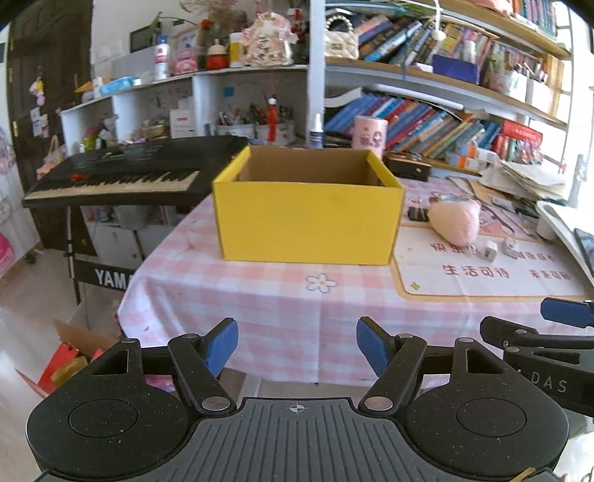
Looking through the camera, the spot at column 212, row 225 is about forty-six centimetres away.
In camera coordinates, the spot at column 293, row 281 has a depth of thirty-five centimetres.
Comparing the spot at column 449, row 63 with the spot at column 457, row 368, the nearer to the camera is the spot at column 457, row 368.
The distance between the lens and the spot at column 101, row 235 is one hundred fifteen centimetres.
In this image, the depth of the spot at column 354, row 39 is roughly fifty-nine centimetres.
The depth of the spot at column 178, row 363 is eight centimetres.
